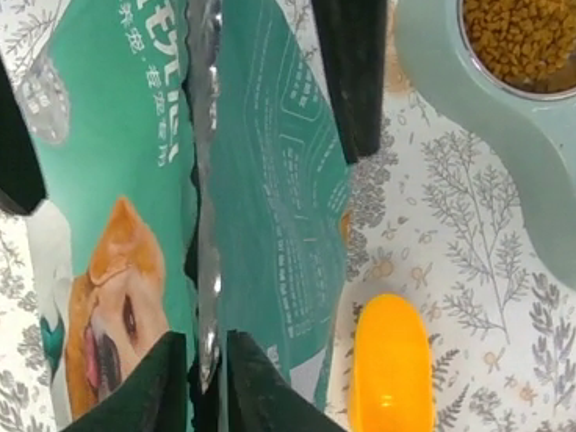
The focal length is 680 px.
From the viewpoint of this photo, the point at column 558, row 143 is 47.9 cm away.
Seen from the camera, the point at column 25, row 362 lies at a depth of 45.9 cm.
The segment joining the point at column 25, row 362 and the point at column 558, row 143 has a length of 39.6 cm.
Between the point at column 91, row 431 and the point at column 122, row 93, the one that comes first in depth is the point at column 91, row 431.
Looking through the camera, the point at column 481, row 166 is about 52.5 cm away.
